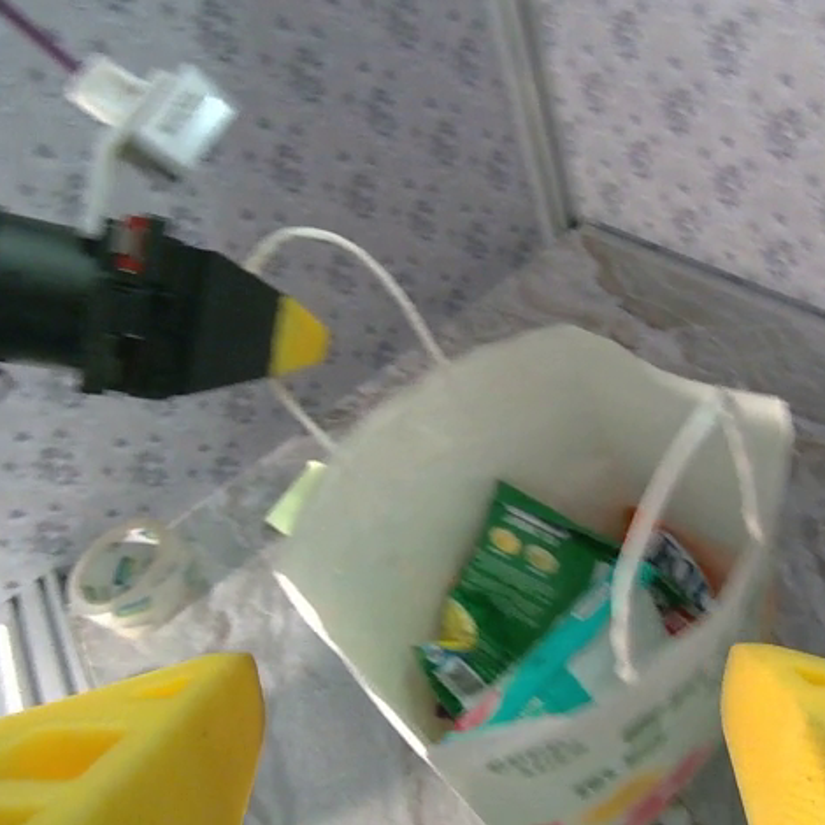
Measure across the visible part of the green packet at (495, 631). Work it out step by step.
Physical span ≈ 13.3 cm
Edges: (450, 715), (560, 515)
Apparent span = √((560 − 450)² + (715 − 515)²) = 228 px
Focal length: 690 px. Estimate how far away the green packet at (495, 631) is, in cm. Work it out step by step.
Distance from the camera = focal length × physical span / apparent span = 690 × 13.3 / 228 = 40.2 cm
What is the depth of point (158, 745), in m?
0.067
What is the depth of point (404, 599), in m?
0.390
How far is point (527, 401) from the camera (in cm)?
37.8
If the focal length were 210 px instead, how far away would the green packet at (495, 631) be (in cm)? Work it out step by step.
Distance from the camera = focal length × physical span / apparent span = 210 × 13.3 / 228 = 12.2 cm
